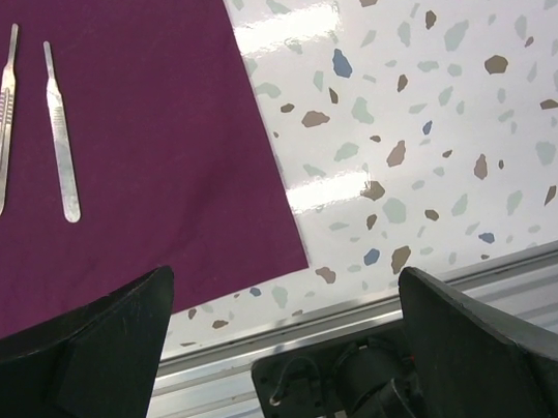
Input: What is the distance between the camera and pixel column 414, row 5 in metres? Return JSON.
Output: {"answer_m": 0.301}
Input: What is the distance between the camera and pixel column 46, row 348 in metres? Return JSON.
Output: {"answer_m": 0.075}
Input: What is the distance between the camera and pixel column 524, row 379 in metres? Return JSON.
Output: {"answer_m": 0.068}
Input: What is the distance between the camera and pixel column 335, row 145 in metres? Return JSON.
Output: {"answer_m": 0.319}
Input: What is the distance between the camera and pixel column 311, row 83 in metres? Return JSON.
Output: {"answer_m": 0.307}
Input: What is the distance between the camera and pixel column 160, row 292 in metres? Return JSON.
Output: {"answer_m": 0.133}
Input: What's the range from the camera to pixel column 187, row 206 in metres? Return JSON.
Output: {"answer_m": 0.316}
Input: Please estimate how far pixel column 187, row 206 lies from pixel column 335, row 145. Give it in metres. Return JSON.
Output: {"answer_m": 0.124}
